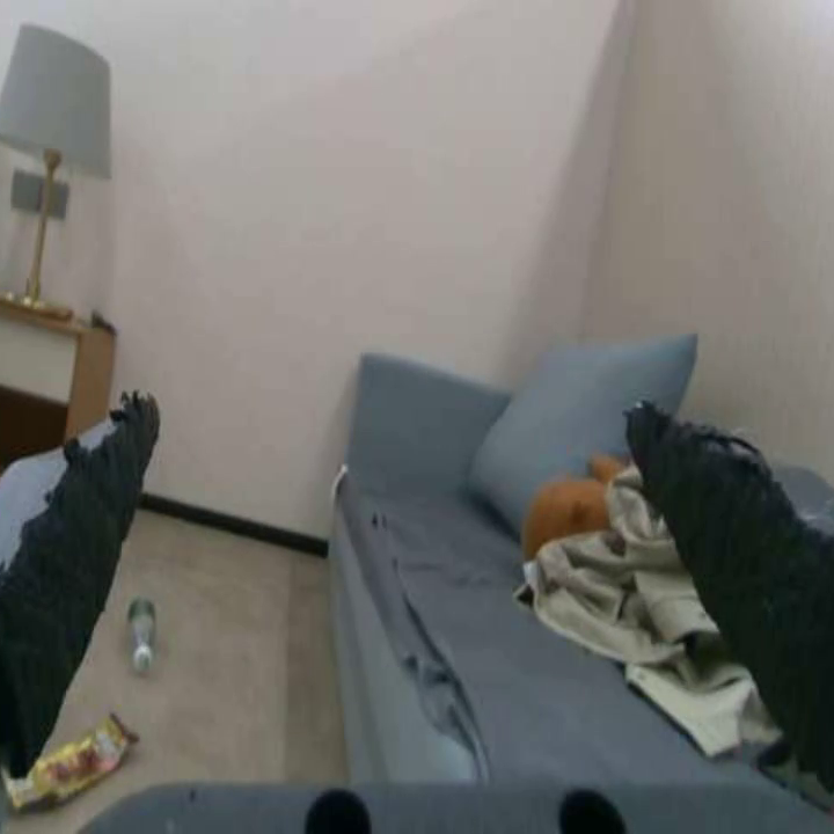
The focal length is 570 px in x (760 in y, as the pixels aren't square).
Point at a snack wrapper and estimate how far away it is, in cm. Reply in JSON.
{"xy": [72, 760], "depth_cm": 85.3}
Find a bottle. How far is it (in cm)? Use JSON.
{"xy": [140, 631], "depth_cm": 117.0}
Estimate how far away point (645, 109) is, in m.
1.842
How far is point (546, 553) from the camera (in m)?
0.991
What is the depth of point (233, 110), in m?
1.924
